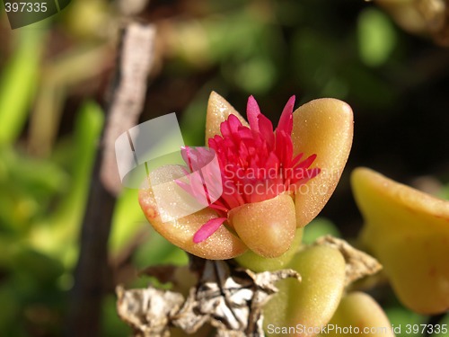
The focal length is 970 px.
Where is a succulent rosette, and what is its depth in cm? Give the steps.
Location: (261, 178)
Endpoints: (177, 244), (349, 108)
Span in pixels = sqrt((349 - 177)^2 + (244 - 108)^2) = 219 px
Physical span ≈ 2.9 cm
Distance = focal length * physical span / span in pixels = 970 * 2.9 / 219 = 12.8 cm
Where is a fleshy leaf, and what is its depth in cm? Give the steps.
Location: (328, 147)
Endpoints: (306, 224), (329, 98)
Span in pixels = sqrt((329 - 306)^2 + (224 - 98)^2) = 128 px
Physical span ≈ 1.7 cm
Distance = focal length * physical span / span in pixels = 970 * 1.7 / 128 = 12.9 cm
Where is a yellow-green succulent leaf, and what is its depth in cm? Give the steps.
Location: (189, 223)
Endpoints: (145, 188), (232, 258)
Span in pixels = sqrt((232 - 145)^2 + (258 - 188)^2) = 112 px
Physical span ≈ 1.5 cm
Distance = focal length * physical span / span in pixels = 970 * 1.5 / 112 = 13.0 cm
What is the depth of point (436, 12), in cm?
16.9
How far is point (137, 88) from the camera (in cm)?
17.0
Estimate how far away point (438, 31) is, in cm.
16.9
